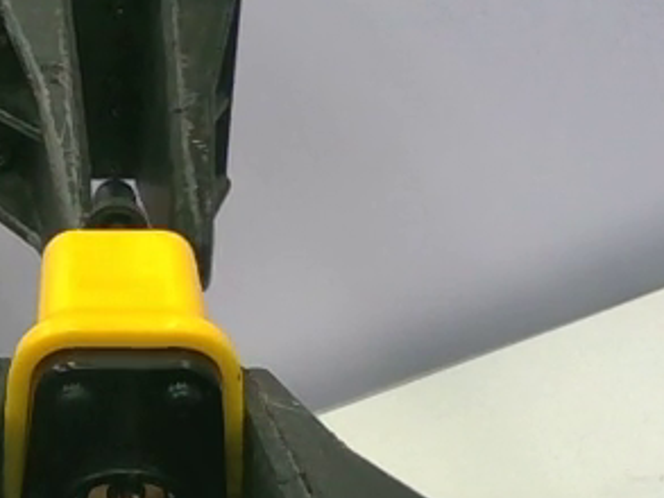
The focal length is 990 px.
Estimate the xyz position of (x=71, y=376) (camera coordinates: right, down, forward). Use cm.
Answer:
(-3.0, 1.5, 11.1)

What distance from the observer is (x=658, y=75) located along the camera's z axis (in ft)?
2.88

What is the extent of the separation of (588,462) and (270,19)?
1.343 ft

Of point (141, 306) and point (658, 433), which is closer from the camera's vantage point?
point (141, 306)

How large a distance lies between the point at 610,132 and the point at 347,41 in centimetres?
25.2

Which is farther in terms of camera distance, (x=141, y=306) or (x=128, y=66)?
(x=128, y=66)

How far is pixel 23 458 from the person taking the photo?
11.6 centimetres

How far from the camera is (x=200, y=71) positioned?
8.33 inches

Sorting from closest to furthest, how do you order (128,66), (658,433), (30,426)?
1. (30,426)
2. (128,66)
3. (658,433)

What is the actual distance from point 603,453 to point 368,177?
0.921 feet

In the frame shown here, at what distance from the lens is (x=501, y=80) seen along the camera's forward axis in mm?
840

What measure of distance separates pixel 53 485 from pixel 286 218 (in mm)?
732

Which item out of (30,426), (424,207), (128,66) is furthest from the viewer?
(424,207)

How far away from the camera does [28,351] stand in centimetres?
11.4

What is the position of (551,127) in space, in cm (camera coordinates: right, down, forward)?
(17.8, -10.1, 87.5)

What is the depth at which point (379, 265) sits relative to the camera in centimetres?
88.9

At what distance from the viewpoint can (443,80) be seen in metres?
0.82

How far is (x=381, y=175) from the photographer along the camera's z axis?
0.85 meters

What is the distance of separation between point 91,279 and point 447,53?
715mm

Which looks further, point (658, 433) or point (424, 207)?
point (424, 207)

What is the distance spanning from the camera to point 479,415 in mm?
846

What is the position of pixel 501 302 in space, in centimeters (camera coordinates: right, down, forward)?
(14.9, 4.9, 94.4)

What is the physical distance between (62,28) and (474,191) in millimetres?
702
